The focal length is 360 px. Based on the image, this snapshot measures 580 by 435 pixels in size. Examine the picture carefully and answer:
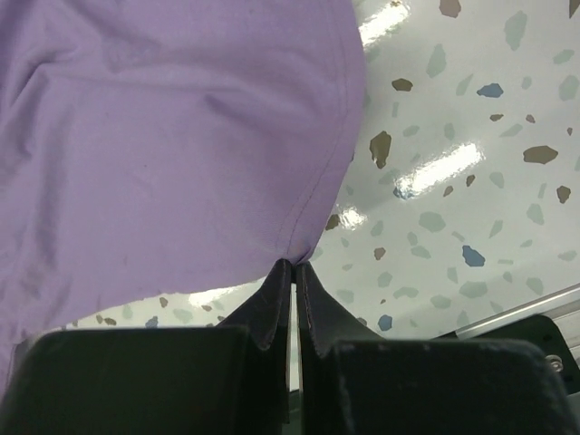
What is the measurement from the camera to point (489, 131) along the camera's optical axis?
0.24 m

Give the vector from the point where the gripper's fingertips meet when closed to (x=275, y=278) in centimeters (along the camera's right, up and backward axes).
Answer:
(-0.6, 0.0, 3.4)

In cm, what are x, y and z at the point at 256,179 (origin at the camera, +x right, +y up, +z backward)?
(-3.1, 3.3, -27.1)

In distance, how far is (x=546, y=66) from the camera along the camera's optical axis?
22.6cm

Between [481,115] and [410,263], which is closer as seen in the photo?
[481,115]

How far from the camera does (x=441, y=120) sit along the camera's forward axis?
0.25 metres

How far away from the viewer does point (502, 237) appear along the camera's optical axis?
0.26m

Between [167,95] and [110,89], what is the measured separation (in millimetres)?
51

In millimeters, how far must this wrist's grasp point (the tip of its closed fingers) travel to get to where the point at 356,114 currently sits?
144

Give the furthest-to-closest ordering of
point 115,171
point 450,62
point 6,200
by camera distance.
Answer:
point 6,200 > point 115,171 > point 450,62

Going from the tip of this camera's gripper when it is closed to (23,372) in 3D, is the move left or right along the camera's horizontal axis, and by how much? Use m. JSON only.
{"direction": "left", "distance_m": 0.023}

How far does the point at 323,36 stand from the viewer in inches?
9.40

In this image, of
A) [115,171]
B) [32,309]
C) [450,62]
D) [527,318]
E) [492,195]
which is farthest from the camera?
[32,309]

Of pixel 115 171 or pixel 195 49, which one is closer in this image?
pixel 195 49

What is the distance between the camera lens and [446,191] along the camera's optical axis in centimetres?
26.1

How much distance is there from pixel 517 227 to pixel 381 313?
12.4 cm

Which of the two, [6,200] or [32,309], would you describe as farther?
[32,309]

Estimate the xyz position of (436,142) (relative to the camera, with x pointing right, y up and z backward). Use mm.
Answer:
(99, 57, -252)

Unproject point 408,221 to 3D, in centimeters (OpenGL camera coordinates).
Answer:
(8.5, 0.1, -27.3)

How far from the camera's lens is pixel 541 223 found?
25.5 centimetres

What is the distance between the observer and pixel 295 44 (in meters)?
0.24

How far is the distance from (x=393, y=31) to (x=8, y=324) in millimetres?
453

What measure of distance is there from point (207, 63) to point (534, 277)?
290 millimetres

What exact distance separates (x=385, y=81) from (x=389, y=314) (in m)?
0.18

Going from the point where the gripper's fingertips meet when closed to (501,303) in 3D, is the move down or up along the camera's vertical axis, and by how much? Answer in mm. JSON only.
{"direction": "down", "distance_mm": 45}

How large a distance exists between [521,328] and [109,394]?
316 mm

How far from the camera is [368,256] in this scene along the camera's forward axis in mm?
287
